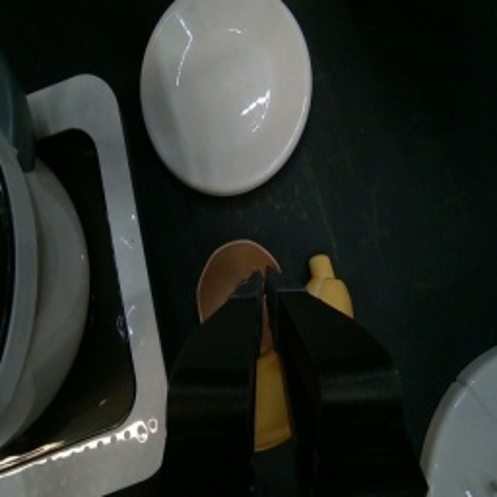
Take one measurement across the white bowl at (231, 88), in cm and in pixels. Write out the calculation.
Real size ≈ 9.7 cm
Opposite edges: (140, 98), (309, 98)
Size in pixels = 309 - 140 = 169 px
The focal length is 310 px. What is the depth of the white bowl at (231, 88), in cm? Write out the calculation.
Distance from the camera = focal length * real size / size in pixels = 310 * 9.7 / 169 = 17.8 cm
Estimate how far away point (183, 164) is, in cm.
17.2
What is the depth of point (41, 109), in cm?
15.2
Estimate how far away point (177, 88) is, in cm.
17.7
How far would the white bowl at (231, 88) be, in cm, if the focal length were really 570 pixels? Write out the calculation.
Distance from the camera = focal length * real size / size in pixels = 570 * 9.7 / 169 = 32.7 cm
